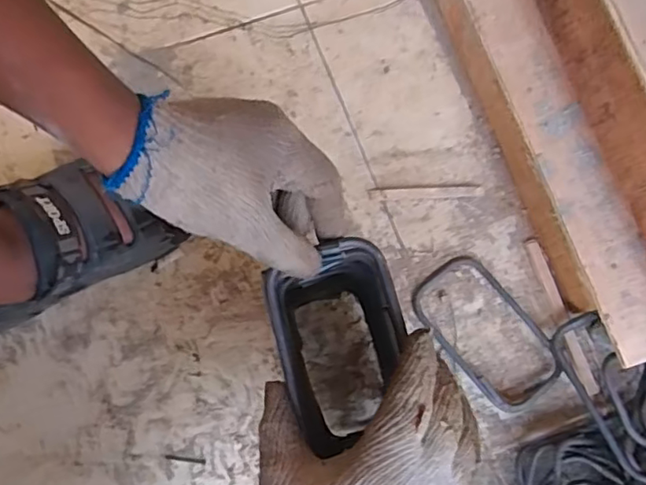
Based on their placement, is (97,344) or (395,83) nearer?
(97,344)

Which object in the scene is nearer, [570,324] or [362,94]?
[570,324]

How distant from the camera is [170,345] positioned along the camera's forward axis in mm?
559

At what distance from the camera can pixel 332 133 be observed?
0.613m

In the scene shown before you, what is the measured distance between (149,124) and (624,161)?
1.329 ft

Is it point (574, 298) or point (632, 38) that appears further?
point (574, 298)

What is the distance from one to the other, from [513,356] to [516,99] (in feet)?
0.800

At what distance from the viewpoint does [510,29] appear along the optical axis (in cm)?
57.3

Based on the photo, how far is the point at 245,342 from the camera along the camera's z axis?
56.5 cm

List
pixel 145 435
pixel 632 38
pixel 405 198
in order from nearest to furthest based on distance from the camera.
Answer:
1. pixel 632 38
2. pixel 145 435
3. pixel 405 198

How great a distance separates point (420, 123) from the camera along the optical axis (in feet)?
2.030

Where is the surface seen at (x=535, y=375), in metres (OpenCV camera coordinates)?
(0.202, 0.127, 0.565)

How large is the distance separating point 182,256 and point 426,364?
314 mm

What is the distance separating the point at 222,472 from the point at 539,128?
0.433 metres

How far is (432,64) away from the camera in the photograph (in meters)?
0.635

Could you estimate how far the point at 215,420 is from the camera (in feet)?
1.796

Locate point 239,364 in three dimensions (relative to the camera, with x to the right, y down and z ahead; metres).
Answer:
(-0.080, 0.116, 0.561)

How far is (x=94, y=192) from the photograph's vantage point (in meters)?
0.536

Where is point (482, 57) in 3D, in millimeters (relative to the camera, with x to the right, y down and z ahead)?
(159, -184, 591)

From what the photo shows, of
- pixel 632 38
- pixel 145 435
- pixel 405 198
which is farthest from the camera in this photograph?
pixel 405 198

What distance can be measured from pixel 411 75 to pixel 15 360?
1.609 feet

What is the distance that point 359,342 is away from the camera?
0.566m

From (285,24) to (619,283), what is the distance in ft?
1.378
